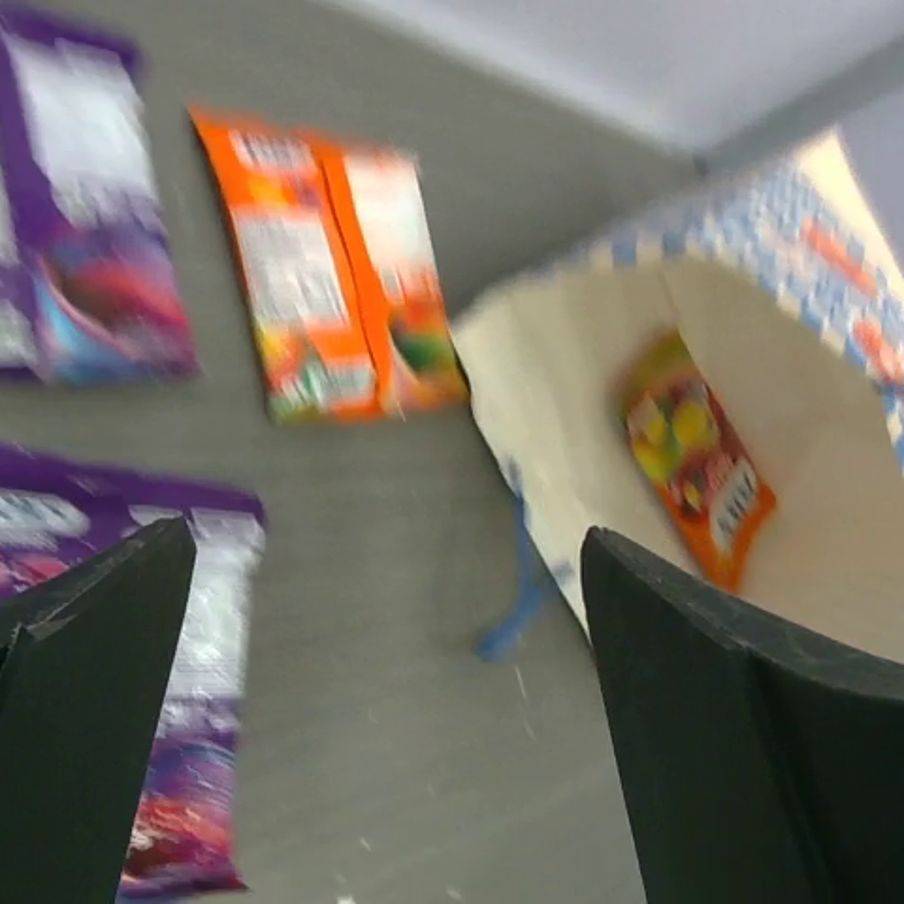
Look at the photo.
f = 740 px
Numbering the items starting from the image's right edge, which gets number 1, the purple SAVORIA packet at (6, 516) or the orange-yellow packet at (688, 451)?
the orange-yellow packet
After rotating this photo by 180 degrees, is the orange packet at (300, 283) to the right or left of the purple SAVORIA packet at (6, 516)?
left
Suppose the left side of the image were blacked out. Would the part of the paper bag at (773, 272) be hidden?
no
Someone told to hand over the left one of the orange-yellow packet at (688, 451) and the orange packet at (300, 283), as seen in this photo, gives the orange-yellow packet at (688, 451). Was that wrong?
yes
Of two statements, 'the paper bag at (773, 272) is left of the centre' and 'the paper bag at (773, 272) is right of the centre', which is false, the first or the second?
the first
